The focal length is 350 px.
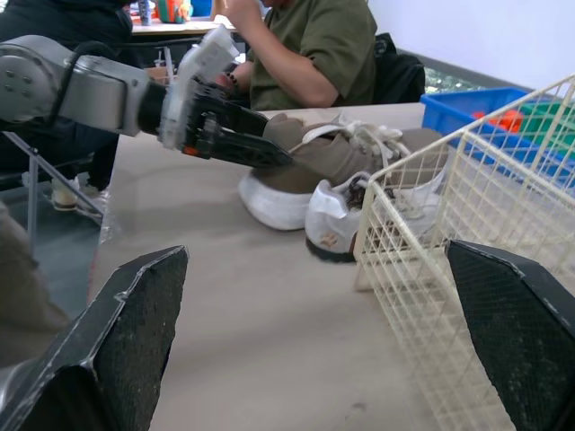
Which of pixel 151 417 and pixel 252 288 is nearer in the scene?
pixel 151 417

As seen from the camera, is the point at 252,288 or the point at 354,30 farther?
the point at 354,30

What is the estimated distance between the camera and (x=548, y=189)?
0.183 meters

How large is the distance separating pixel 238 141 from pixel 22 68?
18.0cm

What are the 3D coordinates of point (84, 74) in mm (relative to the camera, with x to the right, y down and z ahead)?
(-164, -119, 291)

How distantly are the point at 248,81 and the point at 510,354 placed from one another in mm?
1105

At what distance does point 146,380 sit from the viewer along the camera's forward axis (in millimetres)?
73

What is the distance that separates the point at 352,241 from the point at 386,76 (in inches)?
27.30

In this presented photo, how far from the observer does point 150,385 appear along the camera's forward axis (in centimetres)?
7.5

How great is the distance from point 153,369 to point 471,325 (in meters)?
0.077

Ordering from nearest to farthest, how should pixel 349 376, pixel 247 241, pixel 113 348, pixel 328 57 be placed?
pixel 113 348 < pixel 349 376 < pixel 247 241 < pixel 328 57

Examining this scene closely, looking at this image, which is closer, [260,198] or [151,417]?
[151,417]

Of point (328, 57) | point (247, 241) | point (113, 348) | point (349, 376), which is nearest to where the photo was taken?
point (113, 348)

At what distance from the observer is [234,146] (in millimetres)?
307

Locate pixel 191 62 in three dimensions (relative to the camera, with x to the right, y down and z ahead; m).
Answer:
(-0.077, -0.130, 0.295)

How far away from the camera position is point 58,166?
1.185 metres

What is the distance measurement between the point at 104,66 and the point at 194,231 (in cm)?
16.7

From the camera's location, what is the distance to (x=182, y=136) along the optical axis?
1.038ft

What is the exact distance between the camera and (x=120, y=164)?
0.467m

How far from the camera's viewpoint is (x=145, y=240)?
0.346 m

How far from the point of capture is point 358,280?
30.9cm

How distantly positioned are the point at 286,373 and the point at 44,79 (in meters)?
0.298

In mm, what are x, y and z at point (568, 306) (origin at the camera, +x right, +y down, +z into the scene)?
(51, 16, 63)
